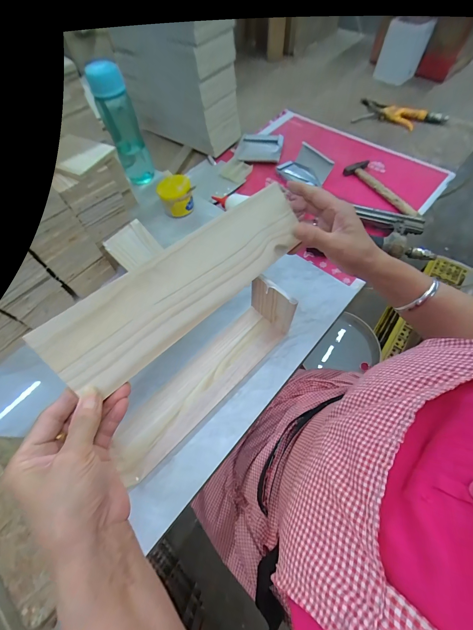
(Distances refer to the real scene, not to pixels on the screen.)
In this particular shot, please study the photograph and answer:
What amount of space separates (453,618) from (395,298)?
0.305 metres

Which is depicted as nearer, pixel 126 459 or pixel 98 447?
pixel 98 447

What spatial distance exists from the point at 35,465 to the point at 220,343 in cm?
31.8

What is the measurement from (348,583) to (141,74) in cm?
105.2

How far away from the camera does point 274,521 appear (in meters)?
0.337

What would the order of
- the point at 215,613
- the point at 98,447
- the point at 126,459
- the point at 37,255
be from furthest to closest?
the point at 215,613, the point at 37,255, the point at 126,459, the point at 98,447

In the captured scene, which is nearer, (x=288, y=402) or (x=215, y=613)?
(x=288, y=402)

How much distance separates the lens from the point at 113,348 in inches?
10.10

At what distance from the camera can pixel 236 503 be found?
42.2cm

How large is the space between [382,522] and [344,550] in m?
0.033

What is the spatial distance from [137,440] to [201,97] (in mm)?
789

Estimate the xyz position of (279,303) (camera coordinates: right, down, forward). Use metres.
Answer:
(0.067, -0.019, 0.404)

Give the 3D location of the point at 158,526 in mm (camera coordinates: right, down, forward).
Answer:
(-108, 295, 357)

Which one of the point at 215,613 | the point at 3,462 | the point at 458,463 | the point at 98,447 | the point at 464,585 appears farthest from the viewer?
the point at 215,613

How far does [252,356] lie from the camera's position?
44.9 centimetres

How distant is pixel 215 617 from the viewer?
759 mm

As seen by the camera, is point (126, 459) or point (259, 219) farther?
point (126, 459)

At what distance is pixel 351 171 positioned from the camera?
70.1cm

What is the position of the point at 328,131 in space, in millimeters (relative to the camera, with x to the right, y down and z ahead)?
(311, -621, 868)

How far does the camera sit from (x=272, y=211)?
34.2 cm

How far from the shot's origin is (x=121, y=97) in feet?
1.822

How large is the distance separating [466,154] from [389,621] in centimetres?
102.8

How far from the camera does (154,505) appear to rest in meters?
0.365
